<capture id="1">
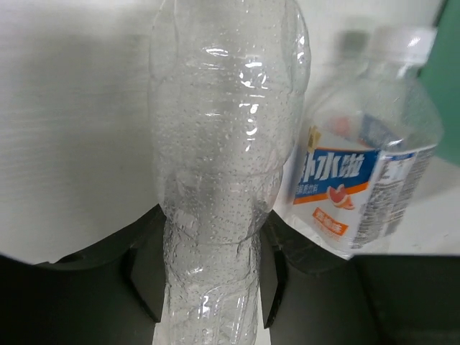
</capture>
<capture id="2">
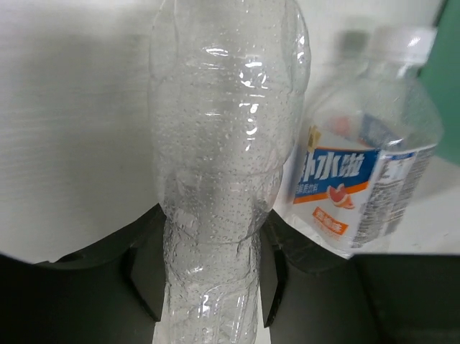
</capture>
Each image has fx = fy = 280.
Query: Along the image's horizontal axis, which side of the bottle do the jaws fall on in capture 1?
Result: left
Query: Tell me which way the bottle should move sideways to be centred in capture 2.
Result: left
